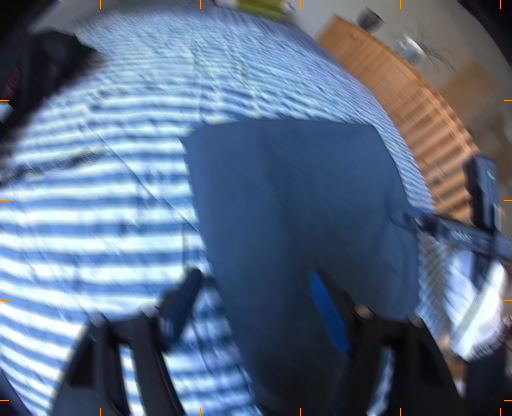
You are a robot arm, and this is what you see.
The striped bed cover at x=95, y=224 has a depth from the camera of 110 mm.
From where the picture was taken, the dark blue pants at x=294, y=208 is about 170 mm away.
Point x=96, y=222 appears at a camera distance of 110 mm.
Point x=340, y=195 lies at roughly 195 mm from the camera.
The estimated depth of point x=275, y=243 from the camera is 153 mm.
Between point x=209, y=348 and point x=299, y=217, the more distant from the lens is point x=299, y=217.
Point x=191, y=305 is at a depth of 92 mm.
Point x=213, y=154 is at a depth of 163 mm.
